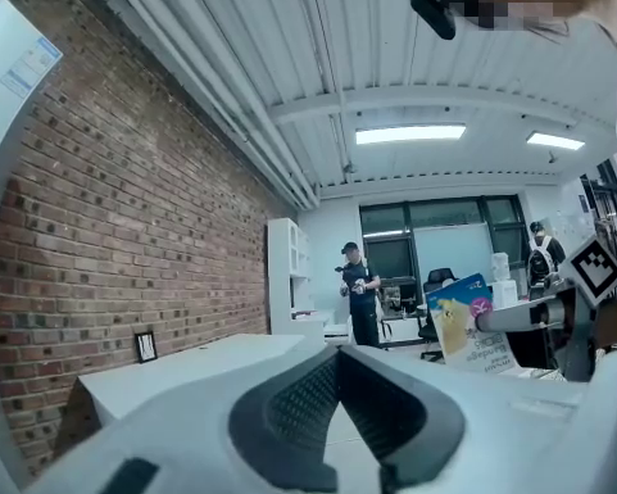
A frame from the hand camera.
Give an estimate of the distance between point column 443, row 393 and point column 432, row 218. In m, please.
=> Approx. 4.117 m.
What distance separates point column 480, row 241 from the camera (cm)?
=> Approx. 293.9 cm.
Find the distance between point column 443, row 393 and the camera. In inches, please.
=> Approx. 1.8 in.
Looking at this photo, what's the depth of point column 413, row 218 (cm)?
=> Approx. 343.8 cm.
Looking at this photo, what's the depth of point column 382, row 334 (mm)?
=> Approx. 2748 mm.
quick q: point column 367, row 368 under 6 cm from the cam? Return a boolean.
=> False
